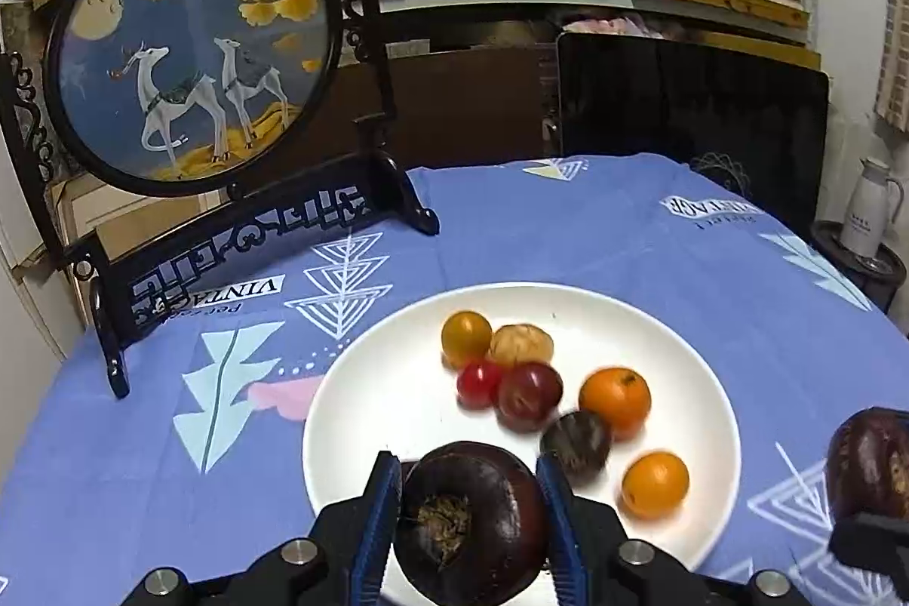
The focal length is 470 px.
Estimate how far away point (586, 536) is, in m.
0.083
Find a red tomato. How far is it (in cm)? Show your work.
Position in the image: (478, 383)
Edge pixels: (471, 408), (484, 360)
Apparent size = √((484 - 471)² + (408 - 360)²) = 50 px
Actual size ≈ 3.1 cm
Distance from the camera = focal length · actual size / apparent size = 470 · 3.1 / 50 = 29.1 cm
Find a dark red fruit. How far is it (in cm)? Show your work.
Position in the image: (529, 394)
Edge pixels: (517, 431), (540, 363)
Apparent size = √((540 - 517)² + (431 - 363)²) = 72 px
Actual size ≈ 4.3 cm
Distance from the camera = focal length · actual size / apparent size = 470 · 4.3 / 72 = 28.1 cm
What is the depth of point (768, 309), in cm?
35.6
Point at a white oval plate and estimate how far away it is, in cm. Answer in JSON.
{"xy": [386, 394], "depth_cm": 30.4}
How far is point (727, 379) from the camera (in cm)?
30.5
